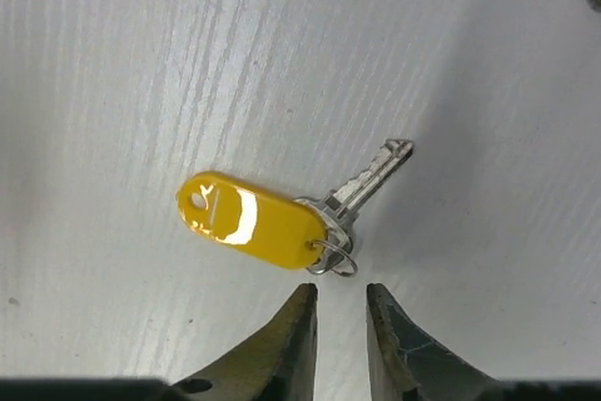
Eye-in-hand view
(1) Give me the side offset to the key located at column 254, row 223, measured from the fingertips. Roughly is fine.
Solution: 1 inch to the left
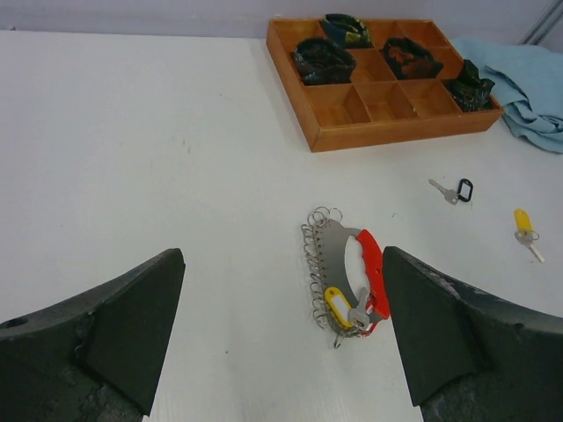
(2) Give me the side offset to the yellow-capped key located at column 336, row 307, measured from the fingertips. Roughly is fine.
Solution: 2 inches to the right
